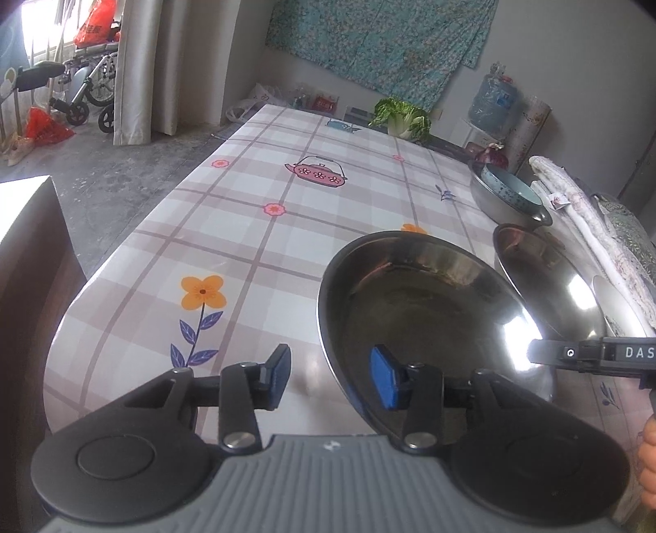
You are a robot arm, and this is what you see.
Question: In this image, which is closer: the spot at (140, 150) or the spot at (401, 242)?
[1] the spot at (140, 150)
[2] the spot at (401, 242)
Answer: 2

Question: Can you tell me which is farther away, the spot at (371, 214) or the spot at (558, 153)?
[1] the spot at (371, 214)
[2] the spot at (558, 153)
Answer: 2

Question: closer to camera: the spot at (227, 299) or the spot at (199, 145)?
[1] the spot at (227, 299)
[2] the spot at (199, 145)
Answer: 1

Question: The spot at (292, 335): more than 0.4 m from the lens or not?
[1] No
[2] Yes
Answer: 1

